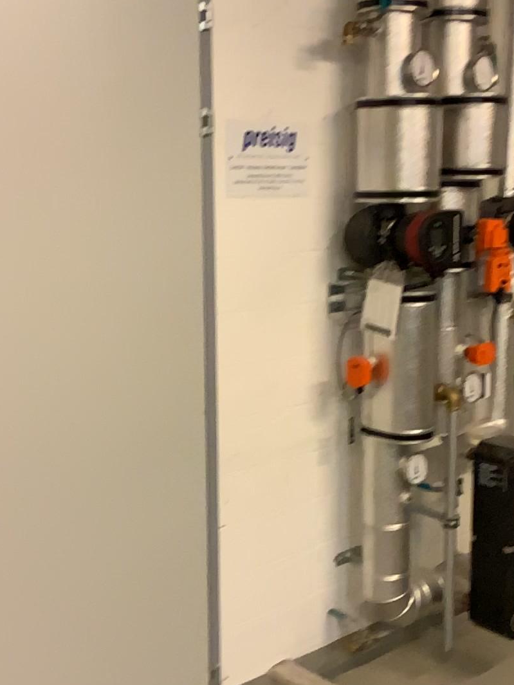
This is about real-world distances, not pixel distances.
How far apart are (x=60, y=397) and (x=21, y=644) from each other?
1.93 feet

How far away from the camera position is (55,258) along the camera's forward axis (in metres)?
2.36

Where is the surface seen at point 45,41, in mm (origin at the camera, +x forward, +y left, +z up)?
(2276, 462, 662)

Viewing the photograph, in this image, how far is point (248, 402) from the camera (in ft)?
9.32

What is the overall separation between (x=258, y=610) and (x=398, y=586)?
1.46 ft

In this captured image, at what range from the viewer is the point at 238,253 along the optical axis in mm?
2754

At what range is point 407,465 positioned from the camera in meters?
2.95

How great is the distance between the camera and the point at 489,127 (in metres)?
2.93

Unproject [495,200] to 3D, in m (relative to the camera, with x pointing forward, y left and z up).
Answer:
(3.02, -0.71, 0.42)

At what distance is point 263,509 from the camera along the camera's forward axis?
293cm

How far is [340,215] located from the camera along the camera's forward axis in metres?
2.96

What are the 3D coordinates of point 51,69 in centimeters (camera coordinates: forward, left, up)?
(229, 46, 60)

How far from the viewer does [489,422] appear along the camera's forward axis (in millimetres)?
3246

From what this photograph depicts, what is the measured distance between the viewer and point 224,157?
2.69 m
